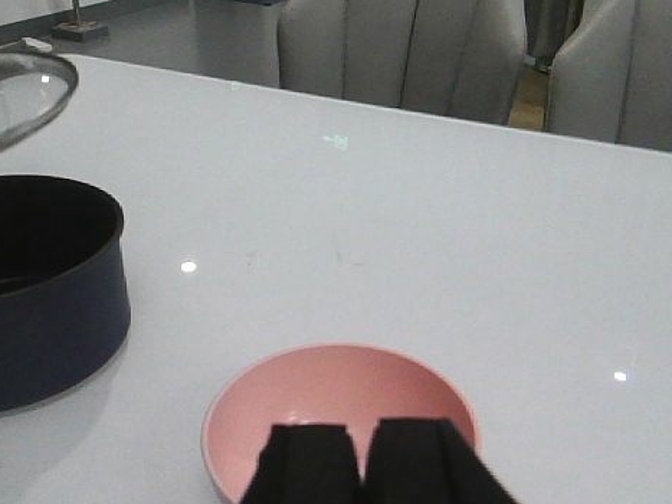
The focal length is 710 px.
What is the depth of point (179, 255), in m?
0.593
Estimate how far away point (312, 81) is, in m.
1.390
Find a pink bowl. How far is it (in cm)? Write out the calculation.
Position in the image: (351, 385)
Endpoints: (201, 443), (447, 382)
Span in the image = sqrt((447 - 201)^2 + (443 - 382)^2) = 253 px
True span ≈ 13.3 cm
Distance = focal length * true span / span in the image = 710 * 13.3 / 253 = 37.3 cm
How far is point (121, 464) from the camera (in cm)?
39.8
